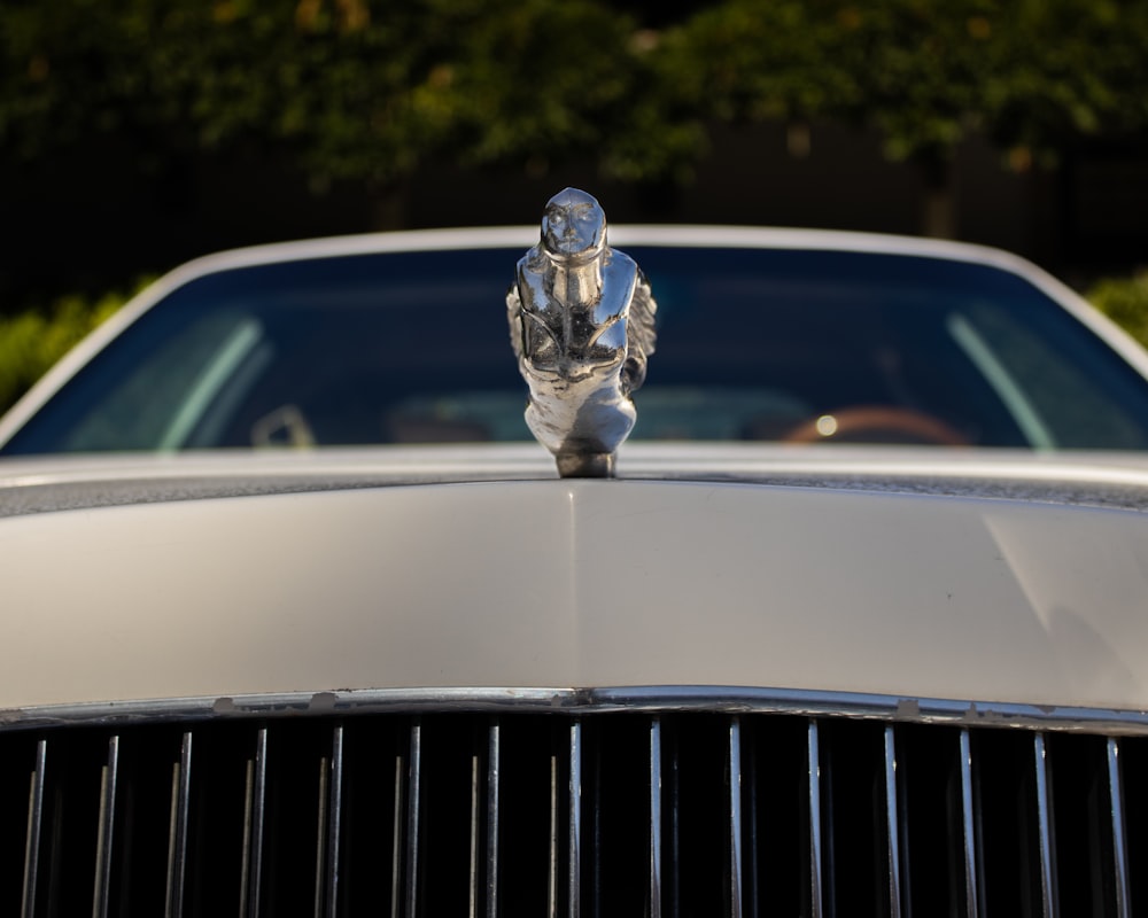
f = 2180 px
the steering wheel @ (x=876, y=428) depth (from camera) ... 386.8 cm
